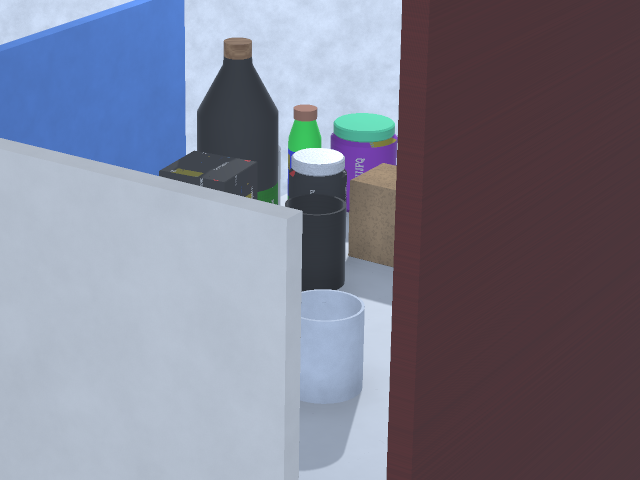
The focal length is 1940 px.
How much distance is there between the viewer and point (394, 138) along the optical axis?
2447 mm

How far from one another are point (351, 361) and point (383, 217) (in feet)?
1.193

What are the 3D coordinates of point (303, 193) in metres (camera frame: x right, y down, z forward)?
(-0.019, -0.054, 2.258)

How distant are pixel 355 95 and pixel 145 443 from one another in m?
3.582

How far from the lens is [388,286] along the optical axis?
223.9 cm

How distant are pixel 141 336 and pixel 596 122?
1.266 ft

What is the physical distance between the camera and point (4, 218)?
58.53 inches

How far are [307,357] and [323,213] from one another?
34.7cm

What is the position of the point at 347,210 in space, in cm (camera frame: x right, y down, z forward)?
(3.5, -3.7, 245.7)

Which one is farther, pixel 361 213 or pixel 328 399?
pixel 361 213

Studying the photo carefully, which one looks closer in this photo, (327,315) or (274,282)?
(274,282)

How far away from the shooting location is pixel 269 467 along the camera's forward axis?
141.7cm

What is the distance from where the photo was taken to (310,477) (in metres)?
1.810

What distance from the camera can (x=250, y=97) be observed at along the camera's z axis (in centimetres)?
204.9

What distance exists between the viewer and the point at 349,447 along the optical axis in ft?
6.125

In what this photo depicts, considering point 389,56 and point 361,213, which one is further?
point 389,56

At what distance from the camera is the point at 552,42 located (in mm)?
1395
